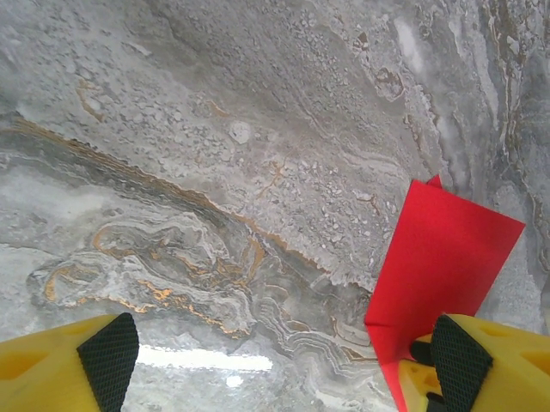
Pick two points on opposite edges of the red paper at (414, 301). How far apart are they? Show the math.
Actual span ~ 13.2 cm
Edge pixels: (381, 364), (469, 201)
Span in pixels = sqrt((469 - 381)**2 + (364 - 201)**2) = 185 px
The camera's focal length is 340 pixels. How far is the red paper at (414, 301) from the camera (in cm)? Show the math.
Depth = focal length * actual span / span in pixels = 340 * 13.2 / 185 = 24.3 cm
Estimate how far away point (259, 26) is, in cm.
15.4
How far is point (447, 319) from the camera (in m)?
0.09
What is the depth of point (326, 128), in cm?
18.0
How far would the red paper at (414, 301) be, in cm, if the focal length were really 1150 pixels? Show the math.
Depth = focal length * actual span / span in pixels = 1150 * 13.2 / 185 = 82.1 cm
